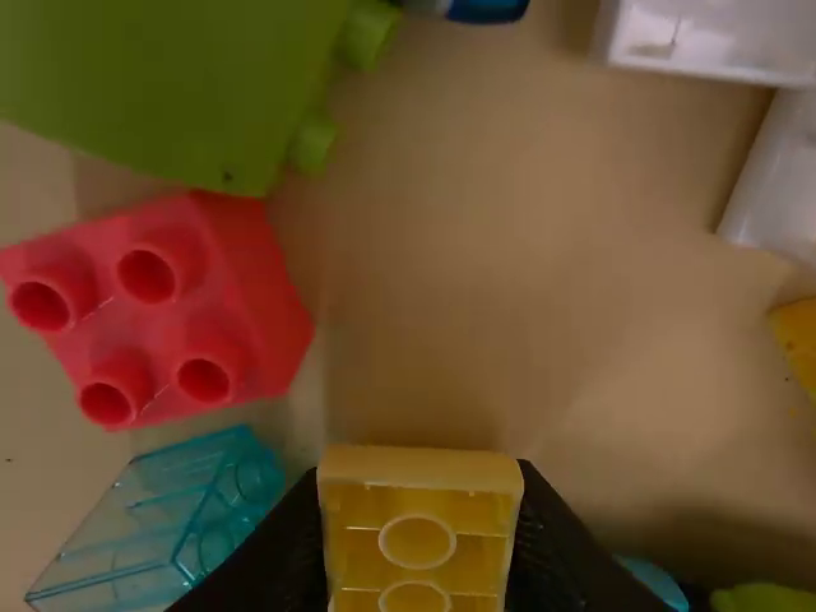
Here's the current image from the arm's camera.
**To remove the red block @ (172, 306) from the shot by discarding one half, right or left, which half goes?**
Left.

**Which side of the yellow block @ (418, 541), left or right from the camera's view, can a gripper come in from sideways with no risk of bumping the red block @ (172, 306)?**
Right.

